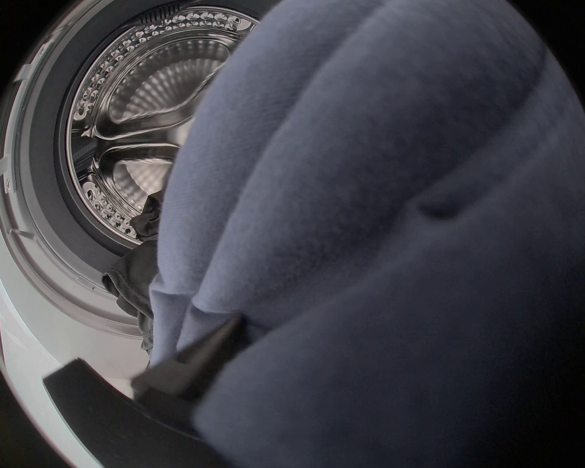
depth to pixel x=177, y=128 (mm) = 240
depth reading for pixel x=158, y=152 (mm) = 251
pixel x=173, y=146 distance from lens (mm) = 259
estimated 3D distance, pixel x=158, y=152 to pixel x=177, y=128 (mm) = 67
